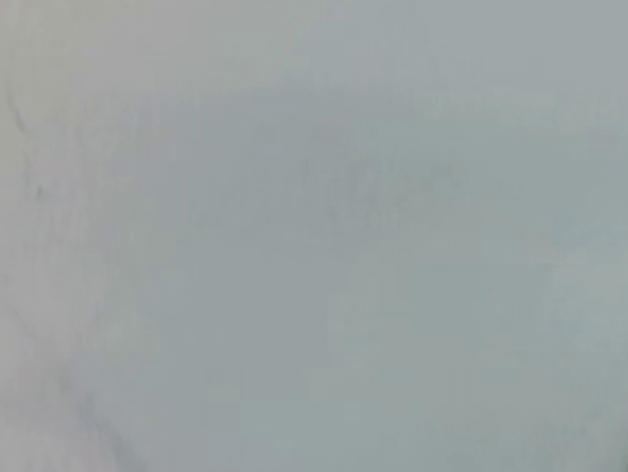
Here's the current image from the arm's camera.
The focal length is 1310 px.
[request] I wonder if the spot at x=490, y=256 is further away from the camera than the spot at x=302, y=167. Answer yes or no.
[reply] yes
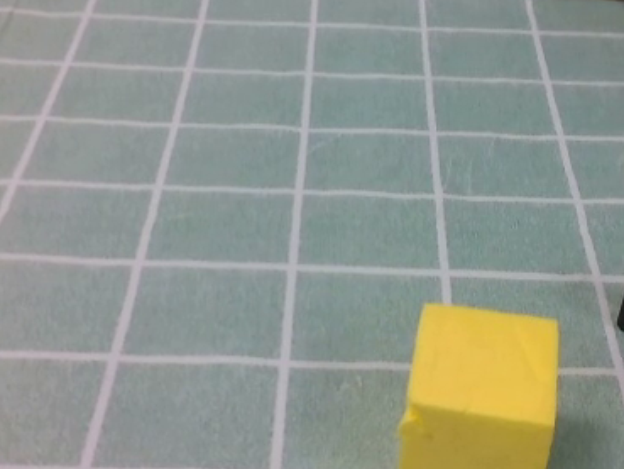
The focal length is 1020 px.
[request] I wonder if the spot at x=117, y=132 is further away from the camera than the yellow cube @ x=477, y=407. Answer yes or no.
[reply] yes
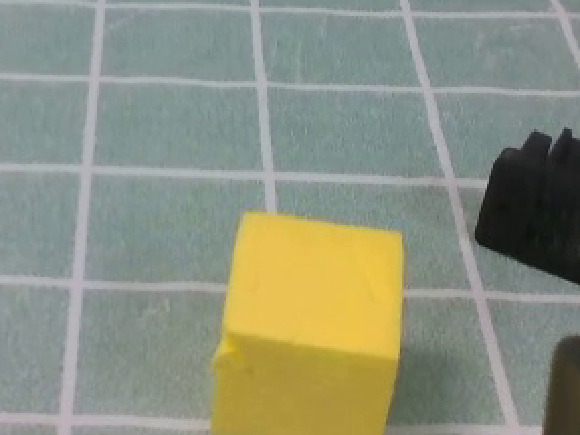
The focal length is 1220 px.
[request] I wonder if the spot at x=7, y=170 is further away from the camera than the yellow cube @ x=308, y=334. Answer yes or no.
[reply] yes
